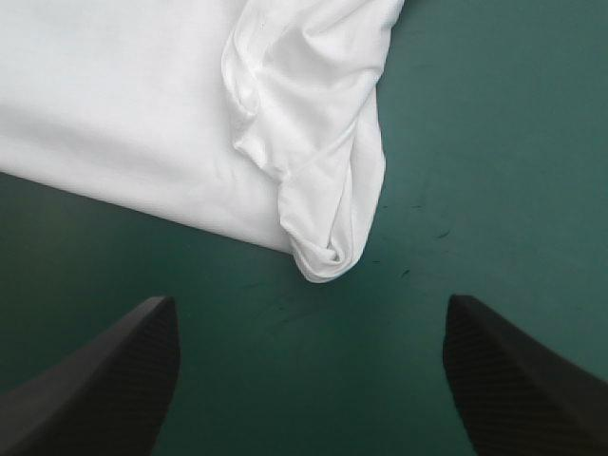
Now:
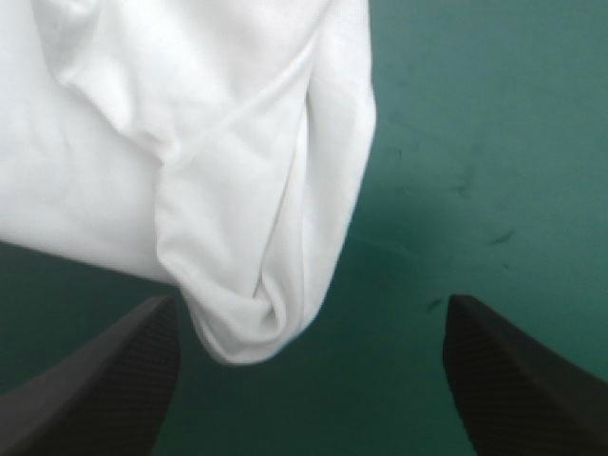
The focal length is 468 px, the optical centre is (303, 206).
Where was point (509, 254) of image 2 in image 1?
[448, 244]
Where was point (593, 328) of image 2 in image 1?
[502, 290]
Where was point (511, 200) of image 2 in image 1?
[447, 213]
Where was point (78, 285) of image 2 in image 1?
[206, 257]
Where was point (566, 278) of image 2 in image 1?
[483, 259]
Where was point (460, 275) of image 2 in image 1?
[420, 256]
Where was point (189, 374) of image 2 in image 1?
[264, 313]
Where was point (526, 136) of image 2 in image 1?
[453, 178]
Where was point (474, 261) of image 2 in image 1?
[428, 248]
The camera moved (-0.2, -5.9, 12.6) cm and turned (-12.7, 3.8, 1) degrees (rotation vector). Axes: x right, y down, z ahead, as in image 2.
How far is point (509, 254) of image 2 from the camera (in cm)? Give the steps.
In image 1: (448, 244)
Lens distortion: small
Without the rotation = (448, 244) rotated by (12.7, -3.8, -1) degrees = (415, 138)
Parallax in y = 138 − 254 = -116 px
Pixels from centre = 138 − 206 = -68 px
Depth = (focal length × move down − pixels from centre × move ahead) / parallax = (468 × (-5.9) − (-68) × 12.6) / (-116) = (-2761.2 − (-856.8)) / (-116) = -1904.4 / (-116) = 16.4 cm
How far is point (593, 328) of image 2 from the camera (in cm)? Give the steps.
In image 1: (502, 290)
Lens distortion: small
Without the rotation = (502, 290) rotated by (12.7, -3.8, -1) degrees = (464, 181)
Parallax in y = 181 − 328 = -147 px
Pixels from centre = 181 − 206 = -25 px
Depth = (focal length × move down − pixels from centre × move ahead) / parallax = (468 × (-5.9) − (-25) × 12.6) / (-147) = (-2761.2 − (-315)) / (-147) = -2446.2 / (-147) = 16.6 cm
